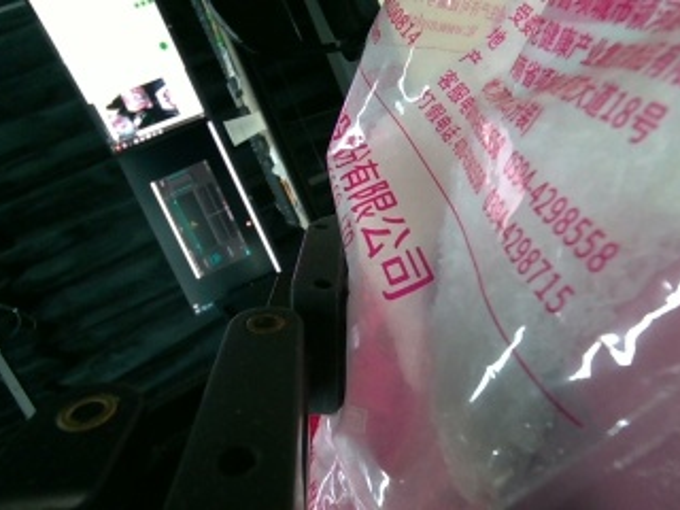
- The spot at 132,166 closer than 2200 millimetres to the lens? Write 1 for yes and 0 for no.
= 1
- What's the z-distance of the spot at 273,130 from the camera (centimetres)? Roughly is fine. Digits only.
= 130
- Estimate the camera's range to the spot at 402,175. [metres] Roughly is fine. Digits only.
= 0.12
